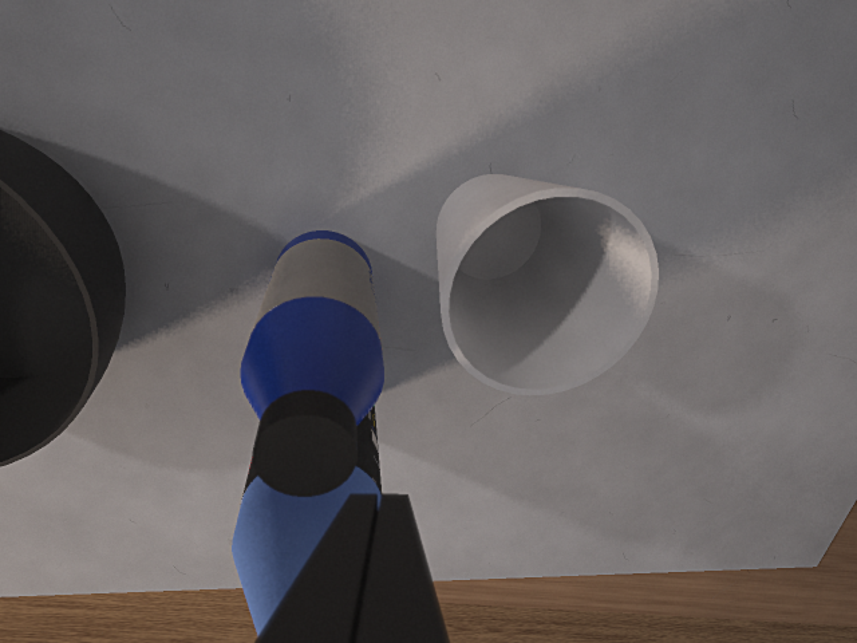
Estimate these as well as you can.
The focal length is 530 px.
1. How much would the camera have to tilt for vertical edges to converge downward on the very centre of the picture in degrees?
27
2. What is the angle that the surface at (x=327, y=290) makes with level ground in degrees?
90
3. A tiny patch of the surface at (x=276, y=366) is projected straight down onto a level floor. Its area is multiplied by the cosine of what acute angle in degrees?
66
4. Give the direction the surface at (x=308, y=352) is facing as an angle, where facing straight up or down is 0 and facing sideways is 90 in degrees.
66
